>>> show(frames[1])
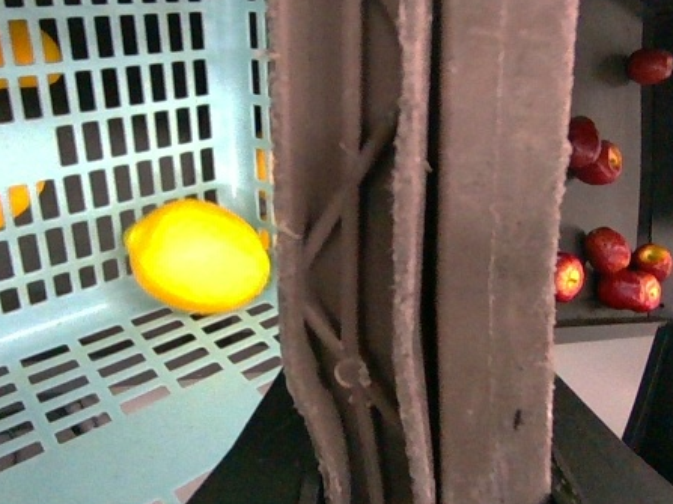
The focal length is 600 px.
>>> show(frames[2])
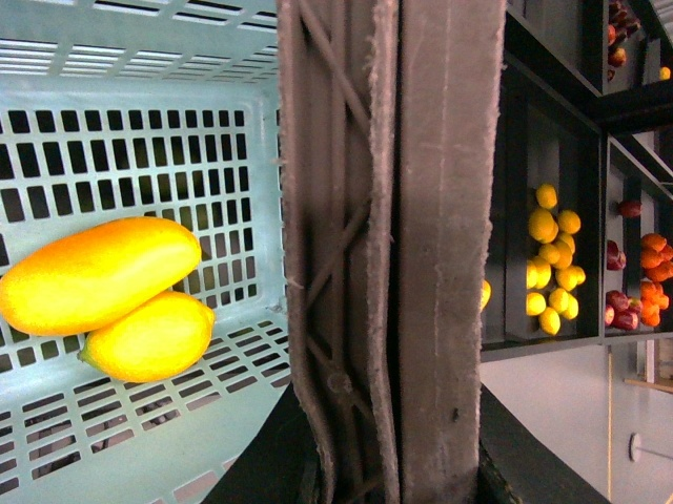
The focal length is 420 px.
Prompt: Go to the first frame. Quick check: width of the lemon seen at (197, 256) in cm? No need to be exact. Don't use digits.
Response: seven centimetres

